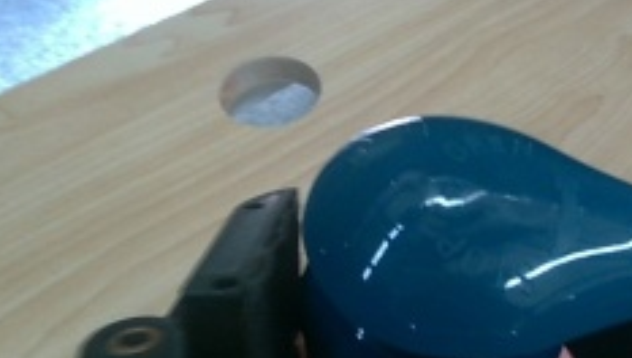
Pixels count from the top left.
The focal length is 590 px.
The camera's distance to the spot at column 337, row 77 comes out to 30 cm.
Going straight from the spot at column 473, row 20 to the spot at column 337, row 77 covers 9 cm.
The depth at the spot at column 500, row 58 is 30 cm.
